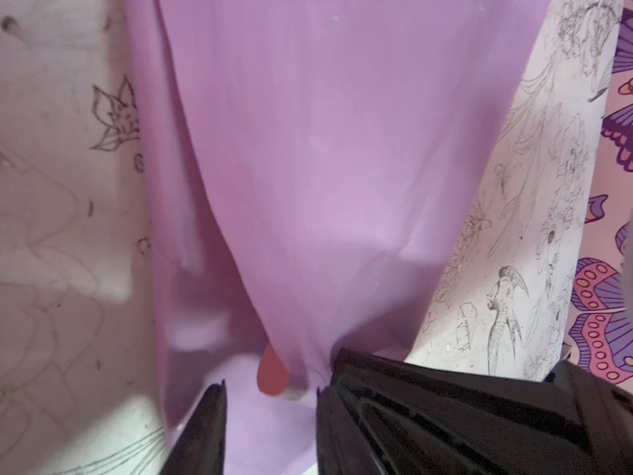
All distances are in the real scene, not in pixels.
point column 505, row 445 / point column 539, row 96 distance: 11.3 inches
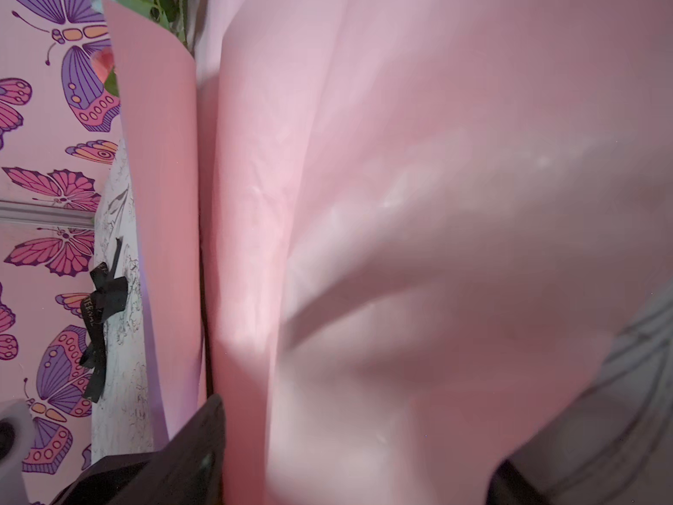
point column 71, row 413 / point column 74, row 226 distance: 16.2 inches
